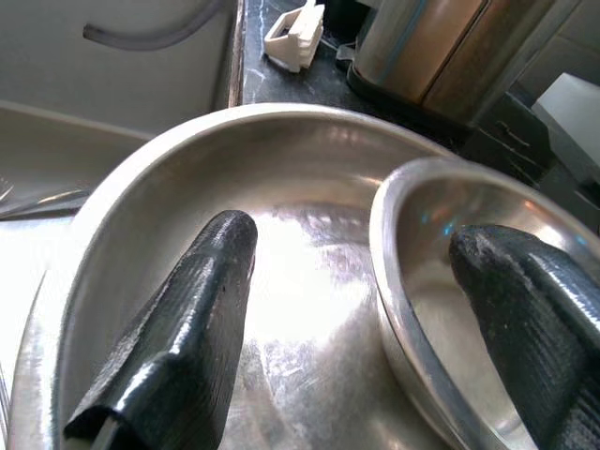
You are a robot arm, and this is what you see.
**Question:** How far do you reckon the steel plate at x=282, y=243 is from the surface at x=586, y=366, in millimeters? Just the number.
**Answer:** 102

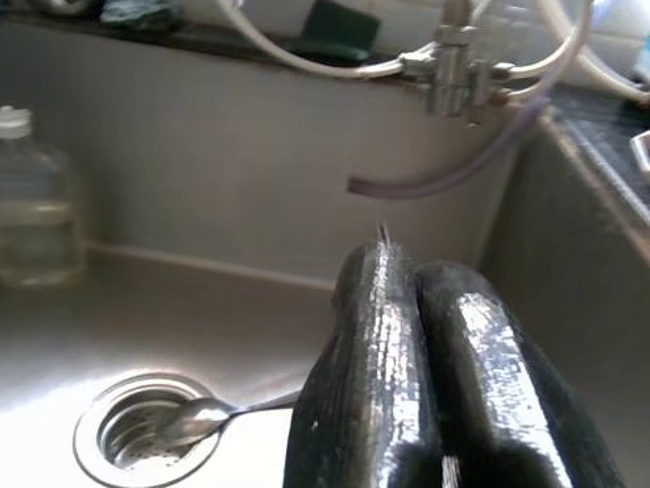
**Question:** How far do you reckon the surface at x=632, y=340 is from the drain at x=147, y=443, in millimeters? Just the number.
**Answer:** 361

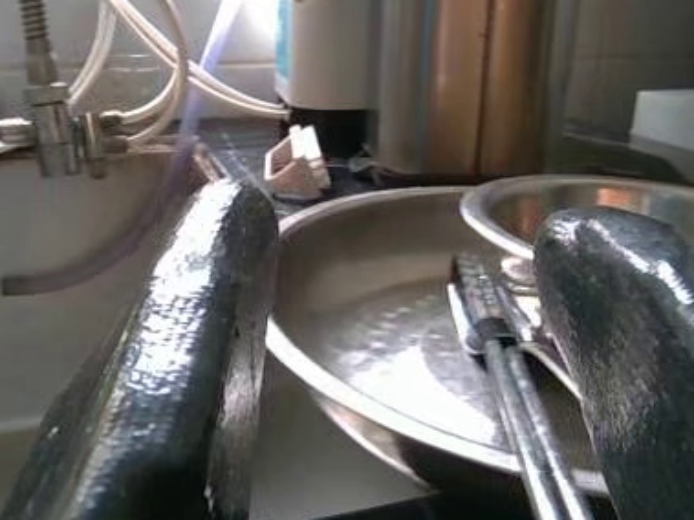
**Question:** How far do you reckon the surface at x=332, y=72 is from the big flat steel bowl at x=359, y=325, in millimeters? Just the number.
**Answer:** 294

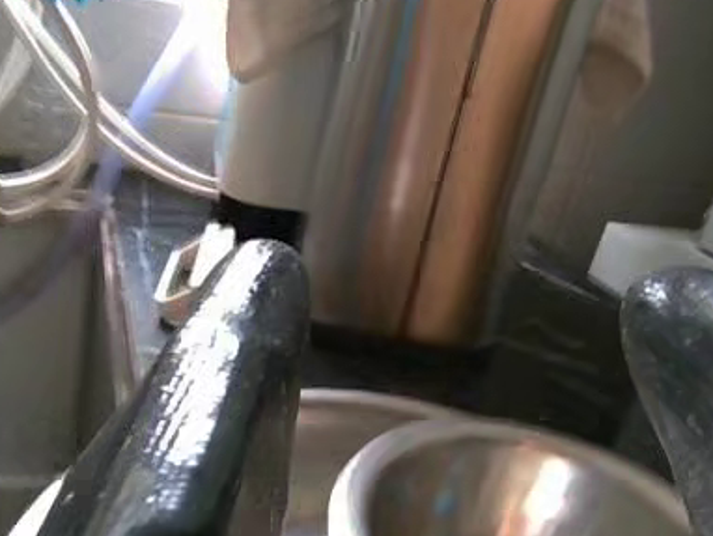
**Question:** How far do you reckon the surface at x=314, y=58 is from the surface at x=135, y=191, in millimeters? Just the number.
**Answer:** 170

